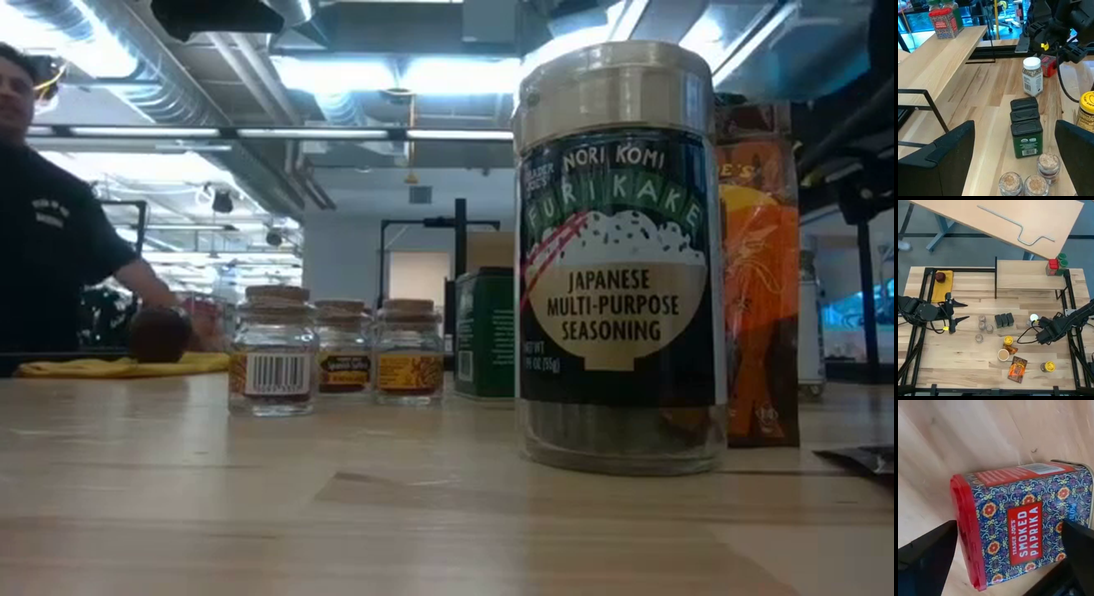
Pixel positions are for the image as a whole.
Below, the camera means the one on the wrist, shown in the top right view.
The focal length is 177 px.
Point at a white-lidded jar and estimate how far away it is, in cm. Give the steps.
Location: (1031, 76)
Opposite edges: (1022, 77), (1043, 75)
Size in the image = sqrt((1043 - 1022)^2 + (77 - 75)^2) = 21 px
Real size: about 5.6 cm
Depth = focal length * real size / size in the image = 177 * 5.6 / 21 = 47.2 cm
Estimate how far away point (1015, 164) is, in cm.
36.7
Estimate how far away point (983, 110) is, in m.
0.507
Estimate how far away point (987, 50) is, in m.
0.761
